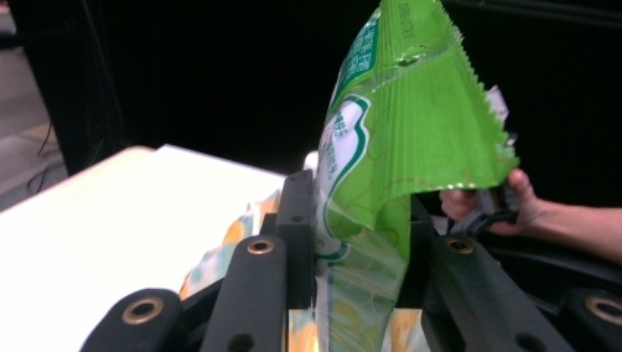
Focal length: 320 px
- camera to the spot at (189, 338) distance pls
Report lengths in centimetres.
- 6 centimetres
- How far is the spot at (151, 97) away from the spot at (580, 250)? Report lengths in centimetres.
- 153 centimetres
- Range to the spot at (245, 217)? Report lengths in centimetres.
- 32 centimetres
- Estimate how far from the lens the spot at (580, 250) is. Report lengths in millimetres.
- 403 millimetres
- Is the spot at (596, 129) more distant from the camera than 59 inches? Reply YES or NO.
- NO
